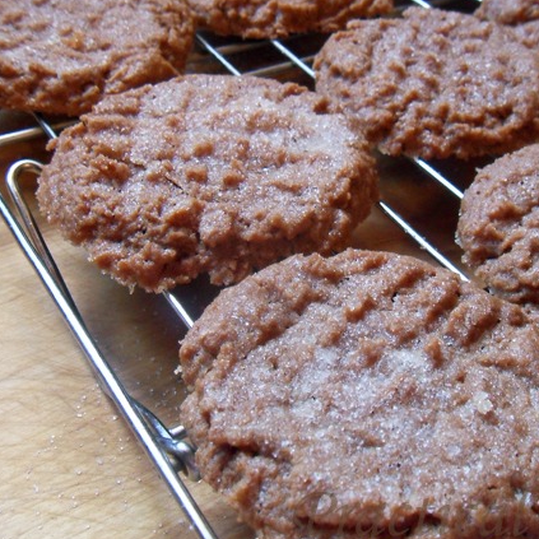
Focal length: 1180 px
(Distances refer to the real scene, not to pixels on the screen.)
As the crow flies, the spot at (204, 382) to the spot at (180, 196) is 0.04 m.
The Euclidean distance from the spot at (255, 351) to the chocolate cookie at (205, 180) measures 0.04 m.
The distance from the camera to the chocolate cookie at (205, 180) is 0.24 m.
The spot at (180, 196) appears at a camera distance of 0.23 m.
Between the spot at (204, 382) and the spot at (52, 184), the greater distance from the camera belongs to the spot at (52, 184).
